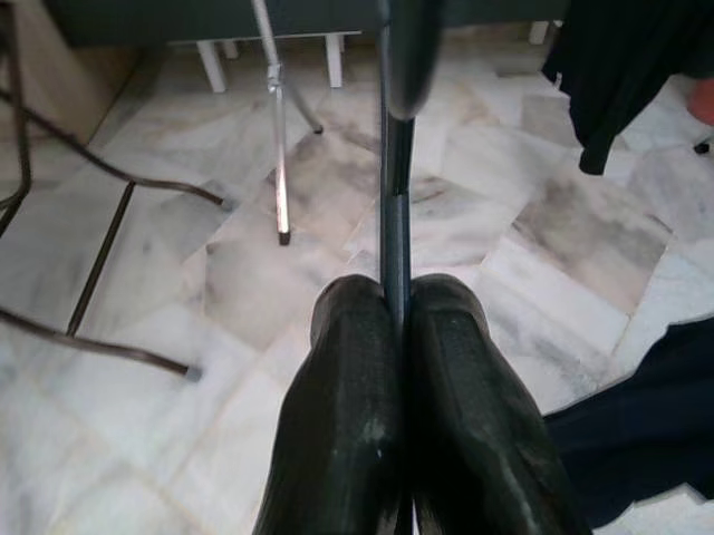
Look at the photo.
depth to pixel <29, 431> (inches)	31
pixel <155, 184> distance from lens (inches)	40
camera depth of pixel <582, 273> (inches)	37
pixel <604, 196> depth value (inches)	43
